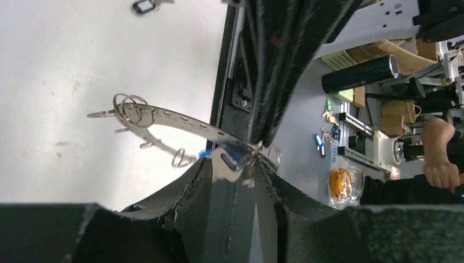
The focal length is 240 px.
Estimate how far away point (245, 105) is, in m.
0.554
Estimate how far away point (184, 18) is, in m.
0.479
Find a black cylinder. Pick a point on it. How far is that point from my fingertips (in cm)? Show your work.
Where the fingertips would meet: pixel (232, 163), depth ≈ 14.9 cm
Black cylinder: pixel (376, 70), depth ≈ 68.4 cm
Forward = object depth - fingertip depth = 68.4 - 14.9 = 53.5 cm
Right of the fingertips ≈ 41.1 cm
Down from the fingertips ≈ -20.0 cm
Distance = √(forward² + right² + down²) = √(53.5² + 41.1² + (-20.0)²) = 70.4 cm
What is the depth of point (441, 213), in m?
0.033
